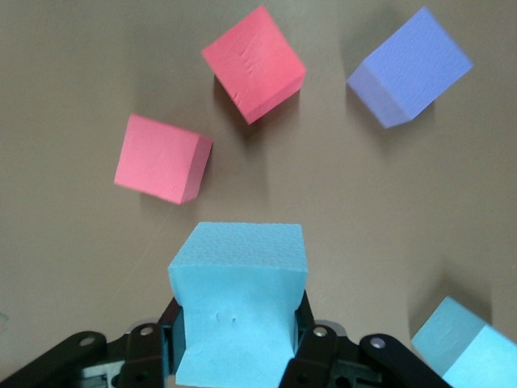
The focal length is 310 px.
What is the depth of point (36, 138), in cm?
31.8
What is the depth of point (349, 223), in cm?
31.5
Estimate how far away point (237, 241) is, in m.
0.158
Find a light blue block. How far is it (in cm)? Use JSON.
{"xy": [240, 303], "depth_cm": 13.8}
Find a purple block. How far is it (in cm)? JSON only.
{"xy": [409, 77], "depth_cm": 23.9}
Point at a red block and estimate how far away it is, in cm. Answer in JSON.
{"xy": [254, 74], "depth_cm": 24.5}
